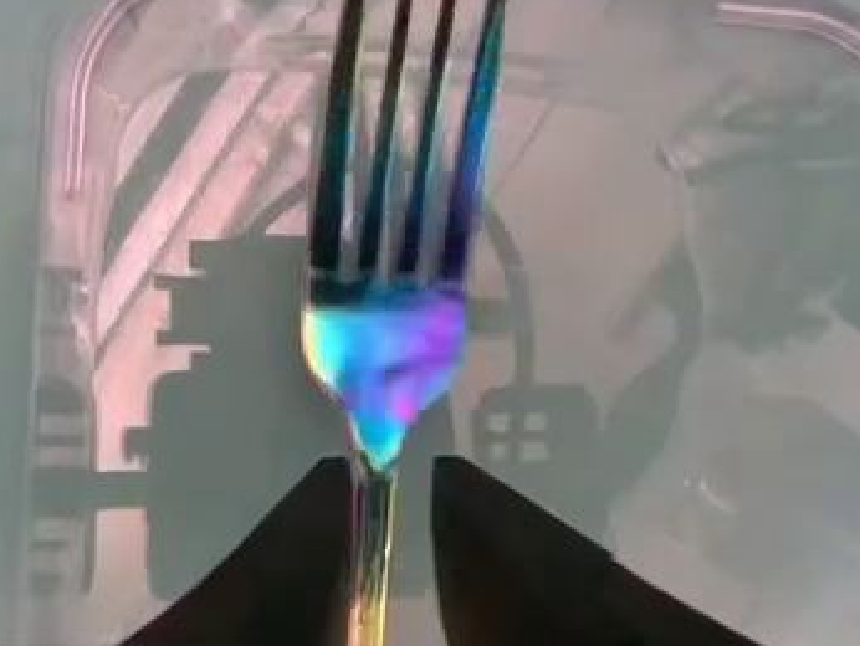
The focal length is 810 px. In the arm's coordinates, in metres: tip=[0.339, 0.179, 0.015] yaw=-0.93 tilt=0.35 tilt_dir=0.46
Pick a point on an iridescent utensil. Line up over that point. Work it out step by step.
Iridescent utensil: pixel (386, 299)
Spot straight below the gripper: (363, 460)
Error right in the picture: about 0.001 m
Error up in the picture: about 0.025 m
Picture right, in the arm's axes = (cos(yaw), sin(yaw)) = (cos(-0.93), sin(-0.93)) = (0.598, -0.802)
Picture up, in the arm's axes = (-sin(yaw), cos(yaw)) = (0.802, 0.598)
Move = error right * picture right + error up * picture up = 0.001 * (0.598, -0.802) + 0.025 * (0.802, 0.598) = (0.021, 0.014) m
Goal = tip + move = (0.339, 0.179) + (0.021, 0.014) = (0.360, 0.193) m
Length of the move = sqrt(0.021^2 + 0.014^2) = 0.025 m
Lined up before moving (within 0.02 m)? 0.025 >= 0.02, so no
